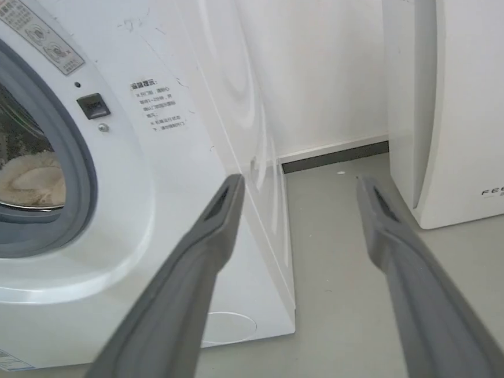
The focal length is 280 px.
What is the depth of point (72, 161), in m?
0.291
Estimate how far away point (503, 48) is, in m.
0.387
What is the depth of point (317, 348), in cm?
49.3
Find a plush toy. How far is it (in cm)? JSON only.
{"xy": [30, 179], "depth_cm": 44.0}
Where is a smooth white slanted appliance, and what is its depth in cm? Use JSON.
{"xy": [96, 121], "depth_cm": 27.2}
